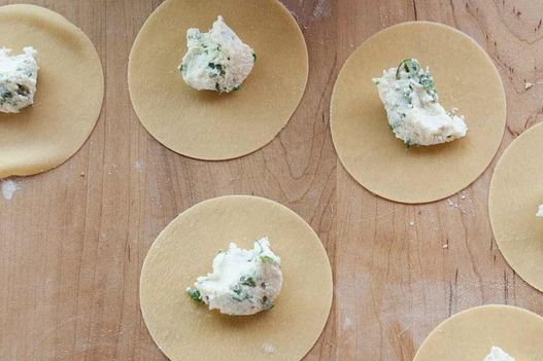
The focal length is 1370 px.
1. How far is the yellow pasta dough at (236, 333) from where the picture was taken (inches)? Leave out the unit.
21.0
